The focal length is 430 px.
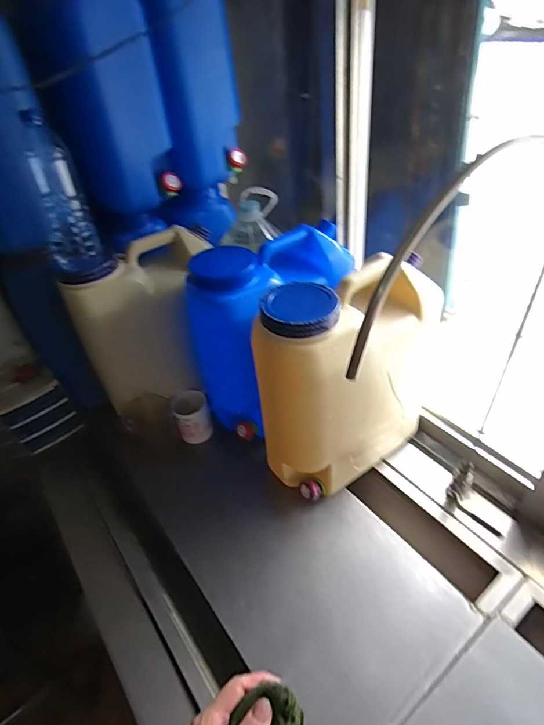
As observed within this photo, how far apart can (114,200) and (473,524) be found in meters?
1.010

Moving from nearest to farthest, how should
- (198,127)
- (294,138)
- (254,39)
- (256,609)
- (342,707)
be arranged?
1. (342,707)
2. (256,609)
3. (198,127)
4. (254,39)
5. (294,138)

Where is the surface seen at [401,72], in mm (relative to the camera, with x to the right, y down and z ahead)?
(316, -708, 1045)

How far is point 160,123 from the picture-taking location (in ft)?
2.948

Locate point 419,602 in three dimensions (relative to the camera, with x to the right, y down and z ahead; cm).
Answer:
(24.4, 39.7, 70.8)

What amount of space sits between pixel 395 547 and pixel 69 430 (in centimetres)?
80.6

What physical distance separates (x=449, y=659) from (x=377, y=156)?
113.5cm

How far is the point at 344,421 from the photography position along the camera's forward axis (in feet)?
2.283

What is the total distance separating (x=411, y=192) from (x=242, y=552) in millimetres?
981

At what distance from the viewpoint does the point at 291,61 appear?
1.354 metres

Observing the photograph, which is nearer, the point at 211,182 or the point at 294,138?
the point at 211,182

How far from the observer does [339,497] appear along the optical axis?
2.845 feet

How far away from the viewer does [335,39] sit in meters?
0.691

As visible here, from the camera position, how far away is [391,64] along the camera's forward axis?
104.3 centimetres

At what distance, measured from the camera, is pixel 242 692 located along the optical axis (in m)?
0.371

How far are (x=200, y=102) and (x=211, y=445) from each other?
74.4cm

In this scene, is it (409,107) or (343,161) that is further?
(409,107)

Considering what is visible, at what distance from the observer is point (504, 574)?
0.726 meters

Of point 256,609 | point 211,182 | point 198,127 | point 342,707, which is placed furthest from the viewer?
point 211,182

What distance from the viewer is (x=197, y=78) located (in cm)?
86.8

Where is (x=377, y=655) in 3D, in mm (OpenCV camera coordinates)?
(161, 446, 654)

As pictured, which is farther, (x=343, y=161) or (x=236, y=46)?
(x=236, y=46)

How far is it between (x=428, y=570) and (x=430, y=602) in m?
0.054
